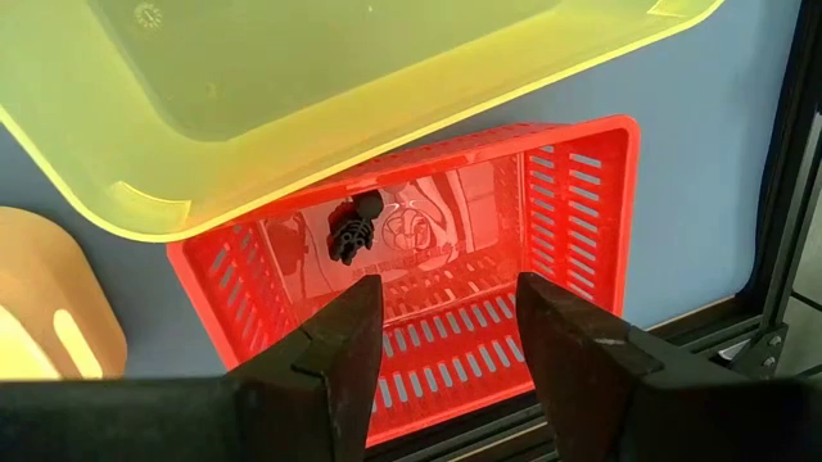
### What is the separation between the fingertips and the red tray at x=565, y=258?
10.4 centimeters

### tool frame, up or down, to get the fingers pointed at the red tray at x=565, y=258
down

